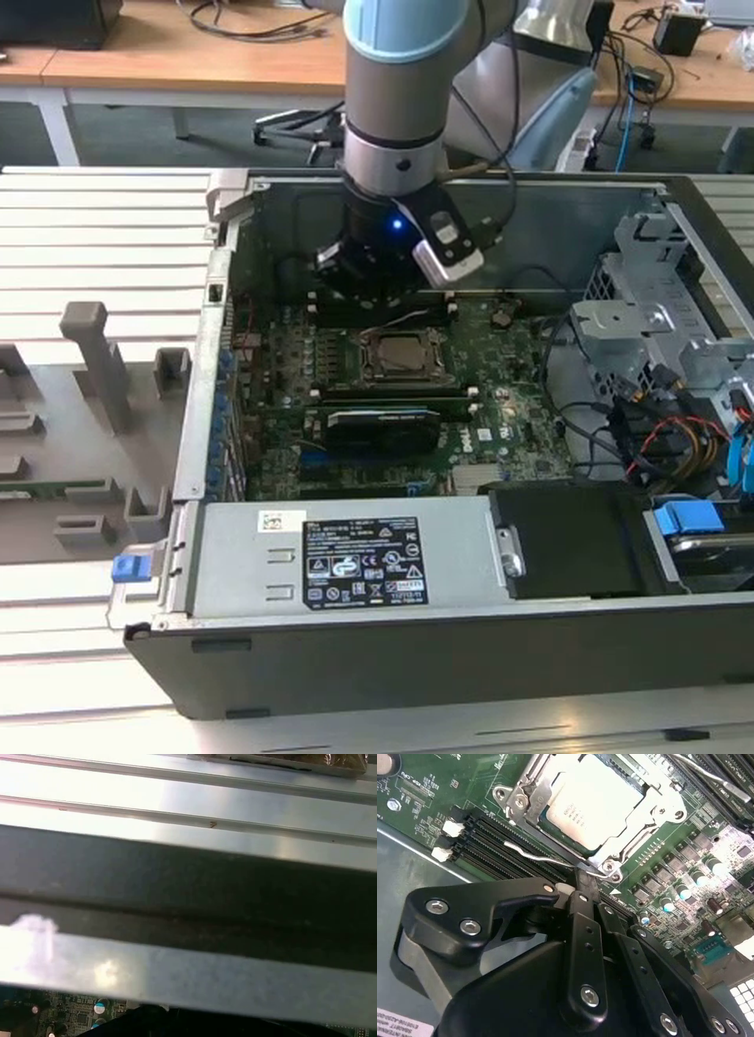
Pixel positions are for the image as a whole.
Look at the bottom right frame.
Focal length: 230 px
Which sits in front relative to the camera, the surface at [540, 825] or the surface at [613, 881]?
the surface at [540, 825]
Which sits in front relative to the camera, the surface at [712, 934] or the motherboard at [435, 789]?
the motherboard at [435, 789]
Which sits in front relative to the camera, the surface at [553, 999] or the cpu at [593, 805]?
the surface at [553, 999]
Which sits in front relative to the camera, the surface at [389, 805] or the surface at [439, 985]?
the surface at [439, 985]
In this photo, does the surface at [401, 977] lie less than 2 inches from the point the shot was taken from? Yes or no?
no
